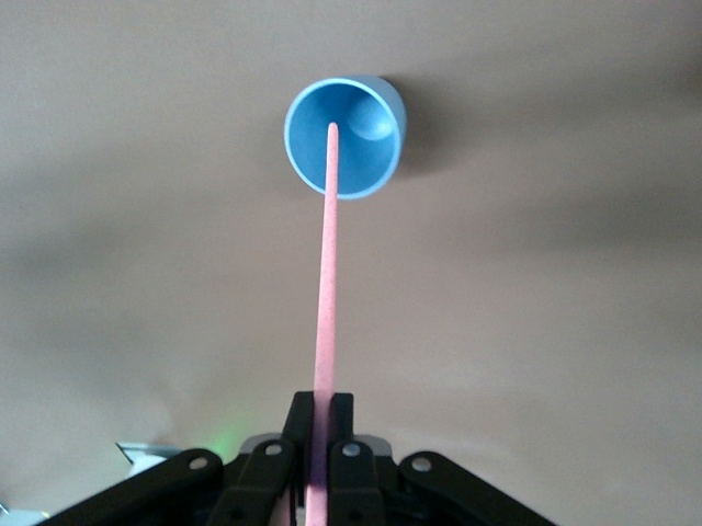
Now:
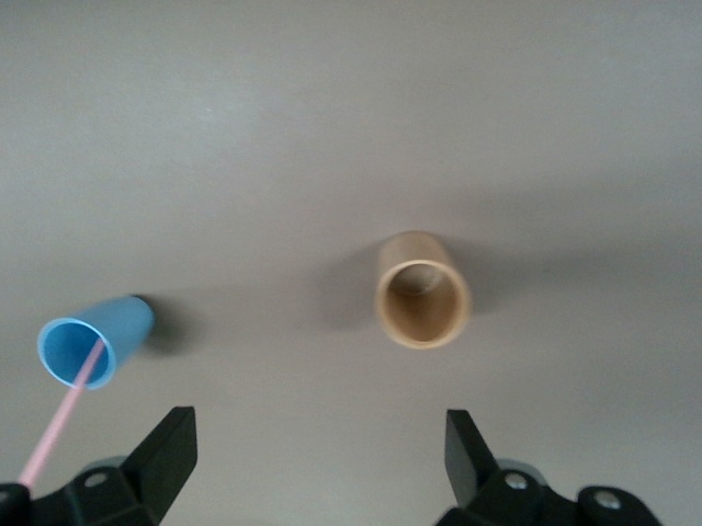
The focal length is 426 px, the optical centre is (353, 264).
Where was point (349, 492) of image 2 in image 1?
[664, 362]
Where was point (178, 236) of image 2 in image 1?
out of view
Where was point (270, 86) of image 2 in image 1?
out of view
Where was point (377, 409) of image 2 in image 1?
out of view
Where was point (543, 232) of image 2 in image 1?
out of view
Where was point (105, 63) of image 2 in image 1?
out of view
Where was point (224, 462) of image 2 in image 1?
[483, 322]
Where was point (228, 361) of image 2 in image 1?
[513, 173]
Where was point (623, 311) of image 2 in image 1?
out of view
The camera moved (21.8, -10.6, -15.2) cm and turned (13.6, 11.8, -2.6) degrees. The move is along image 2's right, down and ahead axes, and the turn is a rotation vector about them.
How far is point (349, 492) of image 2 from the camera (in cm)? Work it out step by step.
Match in image 1: (664, 362)
Lens distortion: small
Without the rotation = (664, 362) rotated by (-13.6, -11.8, 2.6) degrees = (558, 470)
Shift in x = 558 − 349 = 209 px
Pixels from centre = 558 − 353 = 205 px
Depth = (focal length × move right − pixels from centre × move ahead) ÷ shift = (426 × 21.8 − 205 × (-15.2)) ÷ 209 = (9286.8 − (-3116)) ÷ 209 = 12402.8 ÷ 209 = 59.3 cm
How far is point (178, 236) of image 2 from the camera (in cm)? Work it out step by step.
Match in image 1: out of view, so can't triangulate
Depth ≈ 49.6 cm
